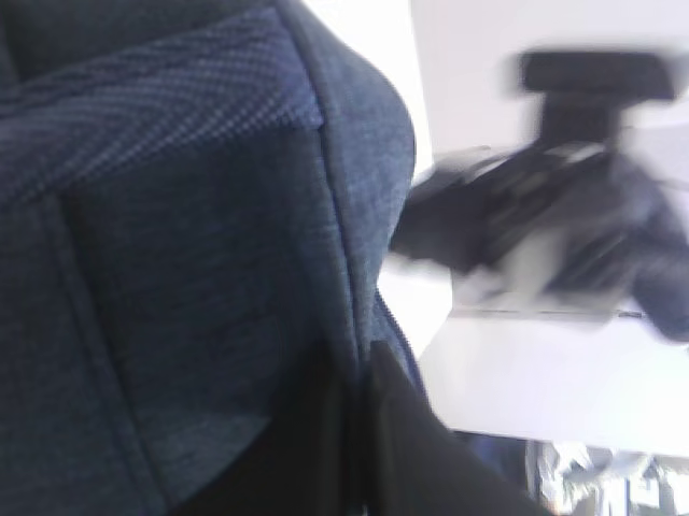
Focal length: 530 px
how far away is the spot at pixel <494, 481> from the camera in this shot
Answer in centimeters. 6.8 centimeters.
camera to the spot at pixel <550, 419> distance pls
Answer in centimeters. 102.3 centimeters.
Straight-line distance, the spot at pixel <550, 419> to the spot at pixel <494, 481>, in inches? 42.3 inches.
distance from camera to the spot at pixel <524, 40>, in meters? 0.720 meters.
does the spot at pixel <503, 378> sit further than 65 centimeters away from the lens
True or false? True.
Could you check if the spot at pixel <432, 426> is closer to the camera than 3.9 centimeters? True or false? False.
